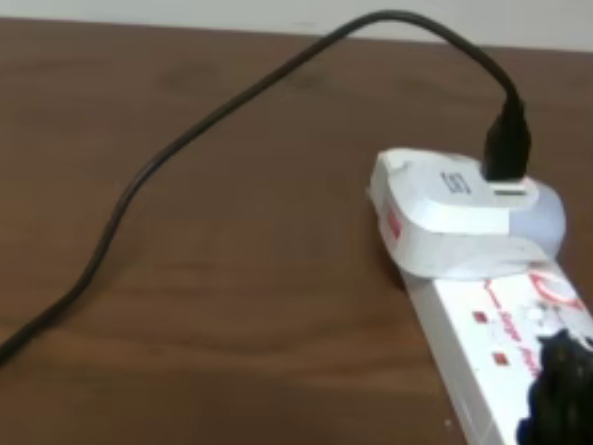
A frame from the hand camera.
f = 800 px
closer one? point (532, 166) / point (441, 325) point (441, 325)
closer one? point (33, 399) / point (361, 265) point (33, 399)
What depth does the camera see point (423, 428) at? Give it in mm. 325
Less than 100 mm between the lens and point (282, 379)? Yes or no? no
